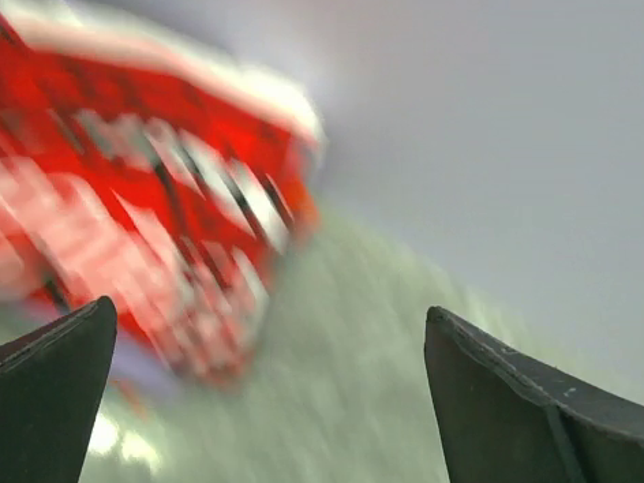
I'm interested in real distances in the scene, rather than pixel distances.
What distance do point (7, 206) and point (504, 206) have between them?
341mm

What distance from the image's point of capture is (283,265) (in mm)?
442

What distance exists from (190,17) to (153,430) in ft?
0.992

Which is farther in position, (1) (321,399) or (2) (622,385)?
(2) (622,385)

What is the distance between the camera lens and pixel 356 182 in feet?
1.519

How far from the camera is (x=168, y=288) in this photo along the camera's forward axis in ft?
1.030

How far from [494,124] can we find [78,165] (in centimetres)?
27.0

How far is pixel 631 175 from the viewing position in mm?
352

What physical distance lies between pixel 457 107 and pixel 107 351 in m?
0.296

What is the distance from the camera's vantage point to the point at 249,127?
0.379 metres

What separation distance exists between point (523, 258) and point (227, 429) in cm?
27.4

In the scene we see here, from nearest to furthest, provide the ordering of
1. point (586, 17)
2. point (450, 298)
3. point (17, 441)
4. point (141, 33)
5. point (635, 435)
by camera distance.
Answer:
point (635, 435)
point (17, 441)
point (586, 17)
point (141, 33)
point (450, 298)

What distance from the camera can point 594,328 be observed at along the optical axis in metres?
0.484

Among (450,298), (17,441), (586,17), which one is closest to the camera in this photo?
(17,441)

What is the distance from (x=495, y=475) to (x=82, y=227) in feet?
0.894

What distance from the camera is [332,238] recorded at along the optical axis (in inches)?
18.43

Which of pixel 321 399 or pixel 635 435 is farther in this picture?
pixel 321 399

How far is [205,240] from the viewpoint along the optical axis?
0.338 m

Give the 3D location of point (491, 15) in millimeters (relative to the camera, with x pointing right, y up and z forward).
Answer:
(95, 127, 308)

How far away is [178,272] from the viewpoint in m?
0.321

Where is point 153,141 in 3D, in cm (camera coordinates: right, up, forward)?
(-11.2, 6.6, 34.8)

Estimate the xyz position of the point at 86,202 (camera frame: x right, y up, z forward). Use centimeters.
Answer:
(-14.1, 2.3, 31.2)

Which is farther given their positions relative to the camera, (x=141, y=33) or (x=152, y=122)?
(x=141, y=33)
